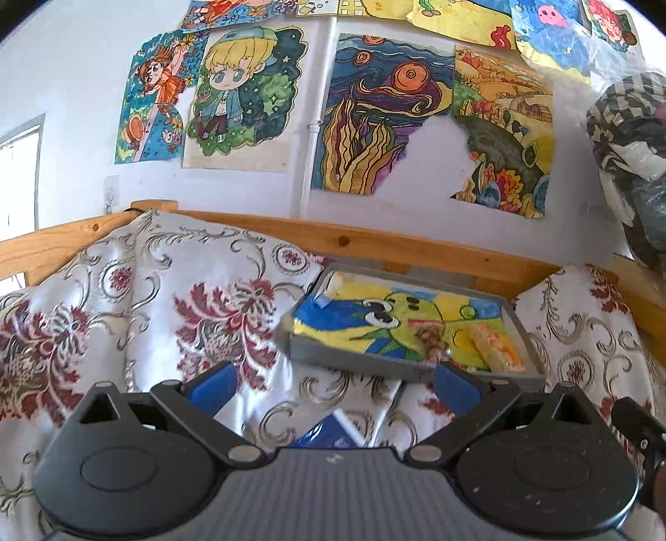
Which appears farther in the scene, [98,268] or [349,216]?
[349,216]

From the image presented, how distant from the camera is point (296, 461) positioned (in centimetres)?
5.9

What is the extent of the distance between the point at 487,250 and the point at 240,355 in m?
0.49

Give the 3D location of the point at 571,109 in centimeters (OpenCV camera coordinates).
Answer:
(57.2, -43.7, 48.7)

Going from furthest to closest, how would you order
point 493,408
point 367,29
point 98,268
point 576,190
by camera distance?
point 576,190
point 367,29
point 98,268
point 493,408

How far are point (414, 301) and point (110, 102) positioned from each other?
37.54 inches

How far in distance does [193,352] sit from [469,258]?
50.6 cm

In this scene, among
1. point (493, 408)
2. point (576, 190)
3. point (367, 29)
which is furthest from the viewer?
point (576, 190)

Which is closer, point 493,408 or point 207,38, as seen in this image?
point 493,408

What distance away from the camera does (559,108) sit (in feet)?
1.62

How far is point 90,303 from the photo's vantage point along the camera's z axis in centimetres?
30.3

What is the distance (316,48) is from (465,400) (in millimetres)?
705

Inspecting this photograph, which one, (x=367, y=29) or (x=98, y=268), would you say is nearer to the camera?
(x=98, y=268)

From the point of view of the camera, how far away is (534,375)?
1.090 ft

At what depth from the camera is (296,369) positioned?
39.6cm

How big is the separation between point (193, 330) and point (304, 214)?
370 mm

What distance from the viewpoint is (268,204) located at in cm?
63.5

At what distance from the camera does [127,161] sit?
624 millimetres

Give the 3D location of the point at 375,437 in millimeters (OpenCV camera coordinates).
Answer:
(42, 156, 298)

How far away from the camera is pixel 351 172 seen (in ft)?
1.97

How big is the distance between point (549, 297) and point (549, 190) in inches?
11.17

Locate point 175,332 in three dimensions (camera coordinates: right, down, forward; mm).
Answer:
(-187, 51, 323)

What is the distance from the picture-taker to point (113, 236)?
0.40m
